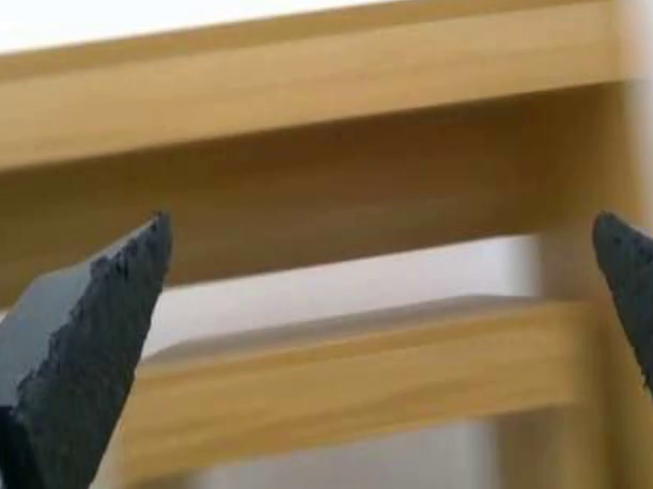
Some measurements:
Tell me the distance from the camera to the surface at 77,91.

59.5 cm

Distance between the surface at 395,154 and the surface at 77,91 please

49.3 cm

Measure the straight-line distance from the surface at 502,316 to the surface at 600,0.

31.1 cm

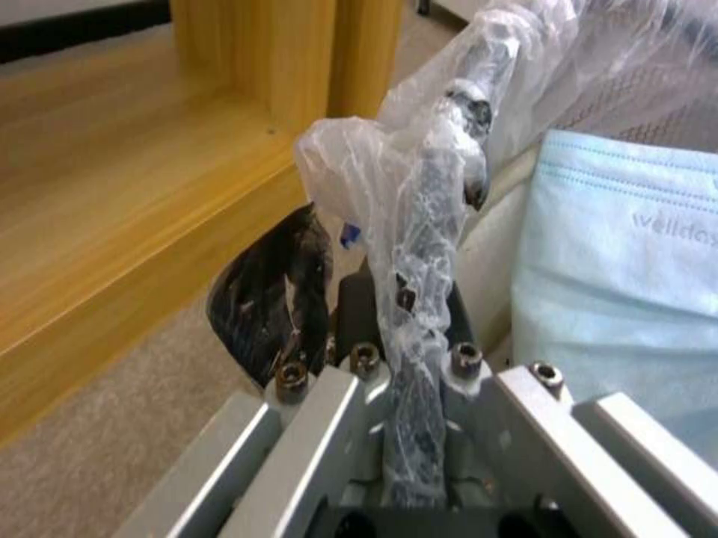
Tell me the distance from the camera to the surface at 600,270.

15.2 cm

Distance between the surface at 535,412 and the surface at 143,462 please

42.4 cm

Measure the straight-line distance from the surface at 487,127 to the surface at 689,125.

10.5 cm

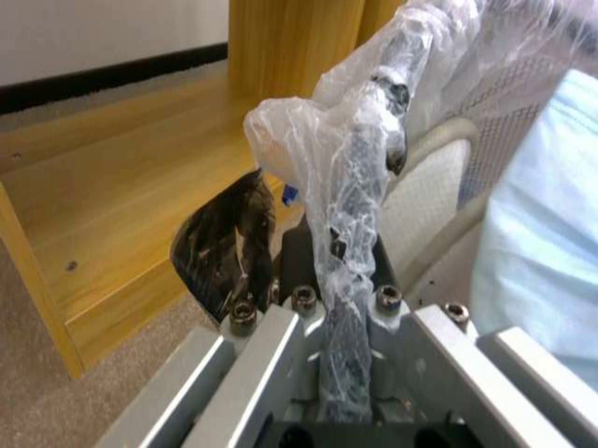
Tell me the distance from the camera to the surface at 507,209.

14.1 cm

Distance between the surface at 440,122 and the surface at 359,289 please

10.0 cm

Measure the straight-line distance from the surface at 136,179 to the surface at 501,300.

56.6 cm

